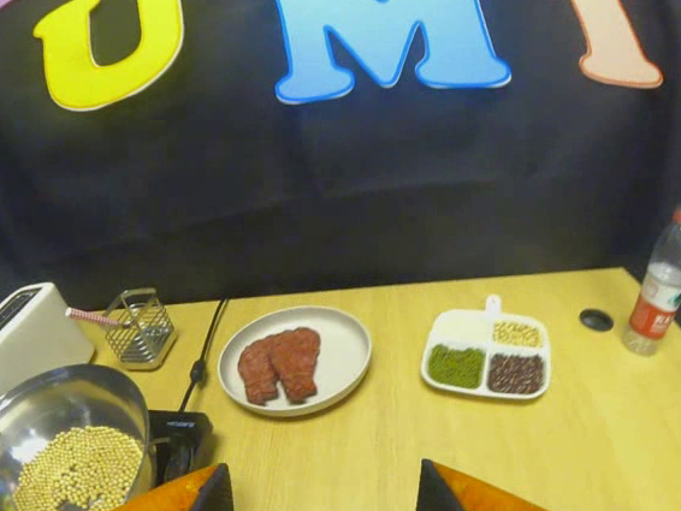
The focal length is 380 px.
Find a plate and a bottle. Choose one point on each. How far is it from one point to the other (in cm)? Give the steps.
Plate: at (345, 337), depth ~ 53.1 cm
Bottle: at (644, 325), depth ~ 37.8 cm
Difference across the image ~ 38.9 cm
Depth difference = 53.1 - 37.8 = 15.3 cm
Straight-line distance = sqrt(difference across the image**2 + depth difference**2) = sqrt(38.9**2 + 15.3**2) = 41.8 cm
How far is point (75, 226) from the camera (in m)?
0.619
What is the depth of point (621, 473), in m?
0.267
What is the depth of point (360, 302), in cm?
61.8
